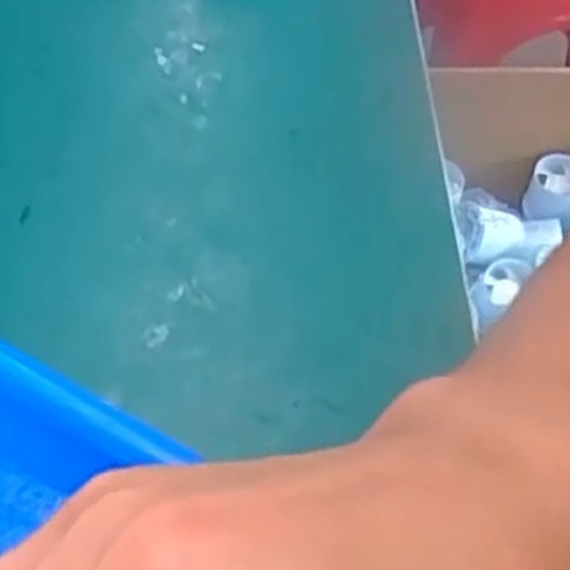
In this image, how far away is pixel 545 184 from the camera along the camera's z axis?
927 mm

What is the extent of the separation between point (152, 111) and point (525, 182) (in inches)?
24.24

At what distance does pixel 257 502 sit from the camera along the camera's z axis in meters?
0.158

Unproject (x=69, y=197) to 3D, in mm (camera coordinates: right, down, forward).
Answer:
(-80, -33, 381)

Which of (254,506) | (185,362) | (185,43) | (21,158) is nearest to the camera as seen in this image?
(254,506)

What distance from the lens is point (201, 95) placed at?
411 mm

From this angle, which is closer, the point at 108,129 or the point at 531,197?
the point at 108,129

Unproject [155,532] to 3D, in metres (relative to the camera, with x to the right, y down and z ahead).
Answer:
(-0.018, 0.034, 0.147)

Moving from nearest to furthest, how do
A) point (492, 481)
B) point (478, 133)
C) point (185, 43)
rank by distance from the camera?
1. point (492, 481)
2. point (185, 43)
3. point (478, 133)

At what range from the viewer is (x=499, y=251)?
879 millimetres

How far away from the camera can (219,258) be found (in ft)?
1.206

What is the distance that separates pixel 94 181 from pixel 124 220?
2.4cm

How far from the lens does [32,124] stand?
40.1cm

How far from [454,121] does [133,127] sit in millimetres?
538

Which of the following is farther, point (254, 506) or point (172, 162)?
point (172, 162)

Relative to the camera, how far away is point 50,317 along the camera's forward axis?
348mm

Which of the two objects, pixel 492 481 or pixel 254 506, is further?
pixel 492 481

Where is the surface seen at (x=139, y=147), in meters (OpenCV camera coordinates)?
(-0.057, -0.054, 0.398)

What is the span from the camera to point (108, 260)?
365 mm

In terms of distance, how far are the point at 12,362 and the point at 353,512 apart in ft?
0.579

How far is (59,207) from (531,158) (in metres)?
0.637

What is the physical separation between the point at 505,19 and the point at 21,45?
25.72 inches

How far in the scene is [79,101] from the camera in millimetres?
409
